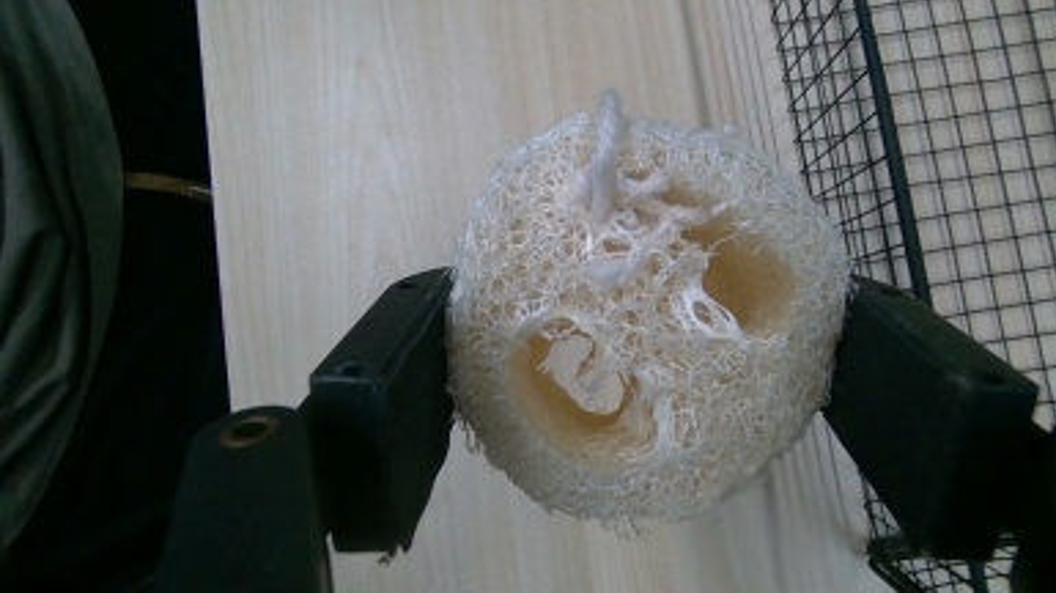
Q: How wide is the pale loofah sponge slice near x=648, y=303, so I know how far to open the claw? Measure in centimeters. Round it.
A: The pale loofah sponge slice near x=648, y=303: about 6 centimeters.
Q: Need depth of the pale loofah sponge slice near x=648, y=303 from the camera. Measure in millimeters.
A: Somewhere near 81 millimeters.
